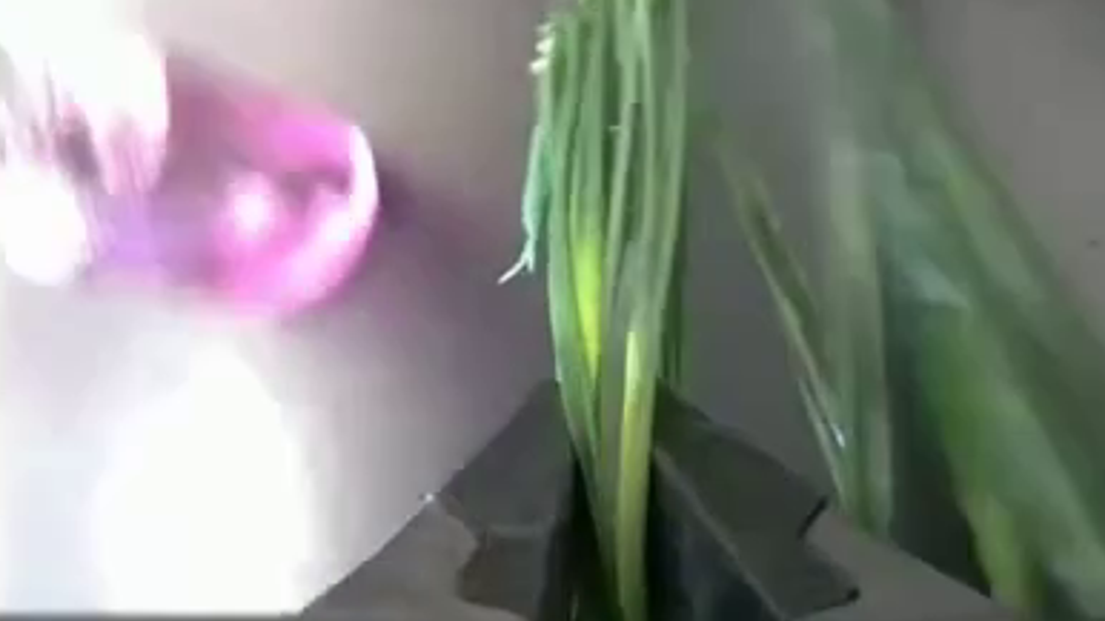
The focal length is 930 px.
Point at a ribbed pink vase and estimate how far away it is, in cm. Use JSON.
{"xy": [170, 178], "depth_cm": 20.3}
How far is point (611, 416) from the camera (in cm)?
9.6
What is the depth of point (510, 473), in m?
0.080
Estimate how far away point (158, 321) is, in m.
0.281
